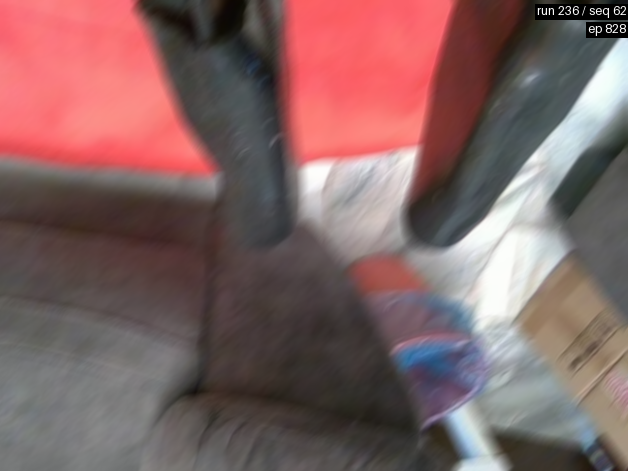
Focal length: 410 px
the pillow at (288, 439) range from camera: 31.6 cm.
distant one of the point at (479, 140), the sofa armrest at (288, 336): The sofa armrest at (288, 336).
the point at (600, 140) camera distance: 81.1 cm.
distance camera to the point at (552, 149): 80.2 cm.
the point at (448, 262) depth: 93.5 cm.
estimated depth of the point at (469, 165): 6.6 cm.
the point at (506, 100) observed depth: 5.6 cm.
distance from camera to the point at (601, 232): 73.2 cm.
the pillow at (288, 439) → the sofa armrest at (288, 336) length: 14.9 cm.
